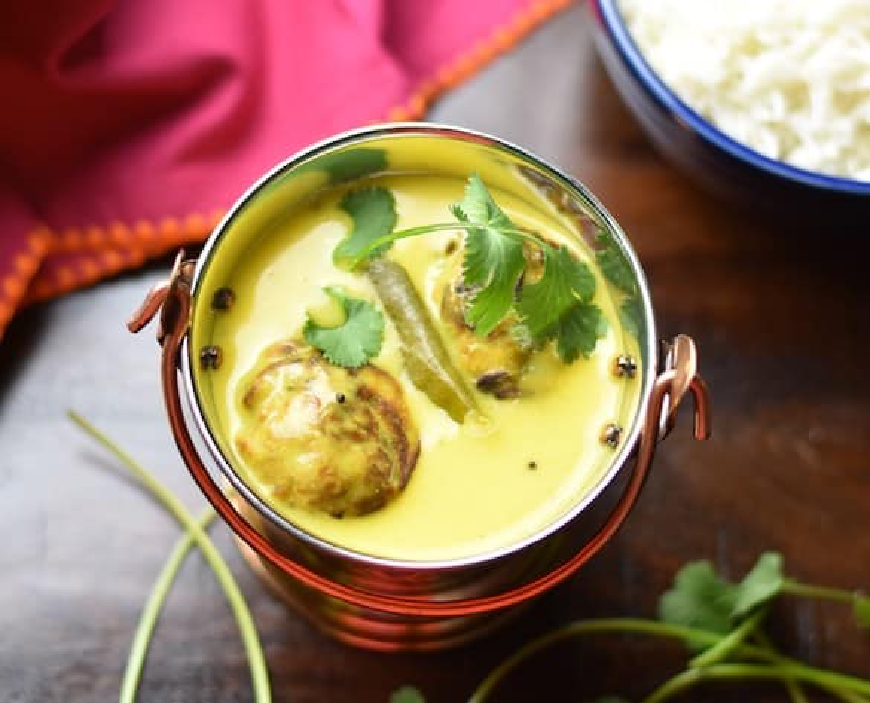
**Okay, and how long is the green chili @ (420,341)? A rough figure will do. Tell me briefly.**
My estimate is 47 millimetres.

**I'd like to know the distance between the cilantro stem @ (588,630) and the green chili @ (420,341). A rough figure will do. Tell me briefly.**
roughly 112 millimetres

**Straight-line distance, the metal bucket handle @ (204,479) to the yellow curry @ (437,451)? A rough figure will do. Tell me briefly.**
~59 millimetres

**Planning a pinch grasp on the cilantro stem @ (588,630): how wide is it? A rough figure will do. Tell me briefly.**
Somewhere near 3 millimetres.

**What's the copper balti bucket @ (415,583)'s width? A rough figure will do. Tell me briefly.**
Approximately 135 millimetres.

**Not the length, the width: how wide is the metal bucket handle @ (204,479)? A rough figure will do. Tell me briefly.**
114 millimetres or so.

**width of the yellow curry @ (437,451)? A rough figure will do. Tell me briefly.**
Looks like 111 millimetres.

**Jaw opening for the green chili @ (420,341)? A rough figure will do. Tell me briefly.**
My estimate is 10 millimetres.

